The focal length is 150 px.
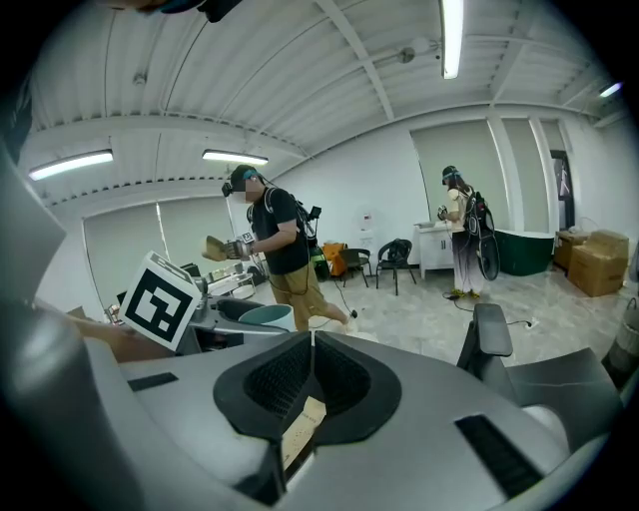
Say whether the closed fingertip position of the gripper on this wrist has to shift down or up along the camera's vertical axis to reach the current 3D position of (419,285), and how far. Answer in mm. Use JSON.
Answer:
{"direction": "down", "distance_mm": 362}

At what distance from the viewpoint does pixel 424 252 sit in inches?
75.43

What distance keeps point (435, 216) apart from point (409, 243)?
0.916 metres

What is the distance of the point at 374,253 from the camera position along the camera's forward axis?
250.4 centimetres

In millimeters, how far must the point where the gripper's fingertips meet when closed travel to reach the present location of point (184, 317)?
107

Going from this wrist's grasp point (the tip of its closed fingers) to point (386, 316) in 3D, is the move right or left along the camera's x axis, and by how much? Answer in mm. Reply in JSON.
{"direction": "right", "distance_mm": 756}

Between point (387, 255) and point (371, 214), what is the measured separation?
0.856m

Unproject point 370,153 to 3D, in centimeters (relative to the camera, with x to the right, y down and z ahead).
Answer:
(93.1, -182.3, 227.9)

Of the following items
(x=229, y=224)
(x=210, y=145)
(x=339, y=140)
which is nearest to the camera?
(x=210, y=145)

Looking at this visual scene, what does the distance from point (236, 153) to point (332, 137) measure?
5.663 feet

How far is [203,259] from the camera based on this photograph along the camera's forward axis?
2920 millimetres

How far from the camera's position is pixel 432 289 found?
1668mm

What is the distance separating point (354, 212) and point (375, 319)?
6.391ft

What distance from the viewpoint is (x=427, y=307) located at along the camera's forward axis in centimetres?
139.7

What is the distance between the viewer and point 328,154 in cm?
265.7

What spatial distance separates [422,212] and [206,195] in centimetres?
433.9

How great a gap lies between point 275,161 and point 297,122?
127.5 cm

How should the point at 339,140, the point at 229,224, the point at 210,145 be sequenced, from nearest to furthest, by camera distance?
1. the point at 210,145
2. the point at 339,140
3. the point at 229,224

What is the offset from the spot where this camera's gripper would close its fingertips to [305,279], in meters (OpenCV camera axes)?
(-0.082, 0.106, 0.895)

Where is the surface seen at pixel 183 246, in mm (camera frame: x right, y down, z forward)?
(-2881, -220, 2585)

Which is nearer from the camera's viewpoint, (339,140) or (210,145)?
(210,145)

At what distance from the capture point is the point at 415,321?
1.273m

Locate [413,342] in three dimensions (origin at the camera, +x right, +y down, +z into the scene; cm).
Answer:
(81.3, 73.7, 105.2)

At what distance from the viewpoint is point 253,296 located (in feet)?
9.735

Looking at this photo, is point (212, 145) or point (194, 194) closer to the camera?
point (212, 145)

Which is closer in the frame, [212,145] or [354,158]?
[212,145]

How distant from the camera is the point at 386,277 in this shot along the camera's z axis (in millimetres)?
2393
